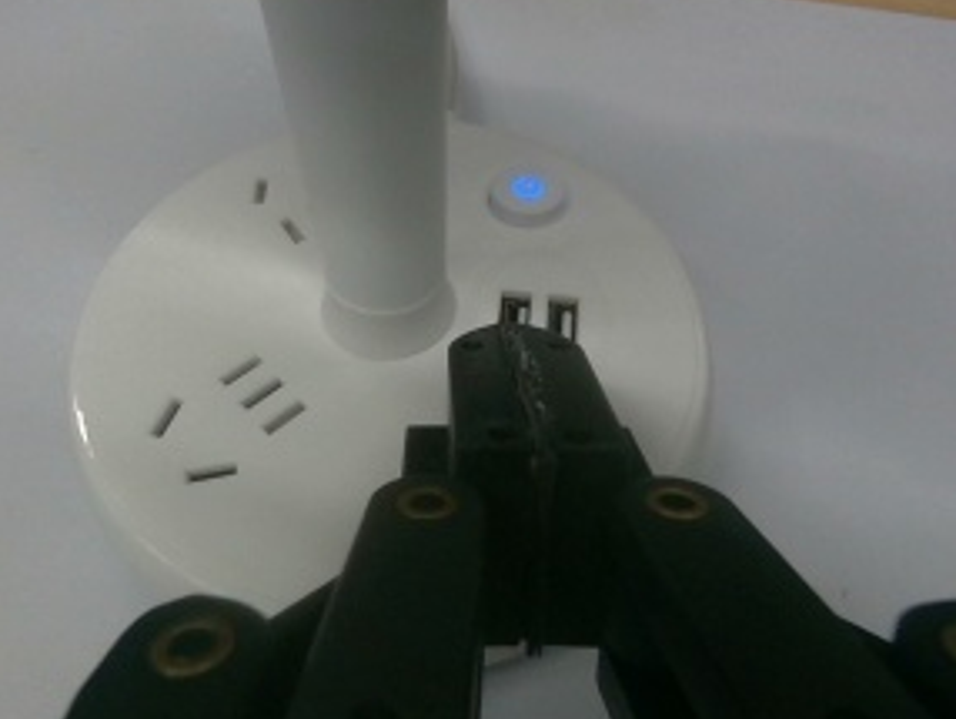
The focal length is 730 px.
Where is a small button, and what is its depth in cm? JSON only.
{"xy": [523, 198], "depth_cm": 14.9}
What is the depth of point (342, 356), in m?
0.128
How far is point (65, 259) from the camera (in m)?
0.182
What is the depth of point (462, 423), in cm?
8.3
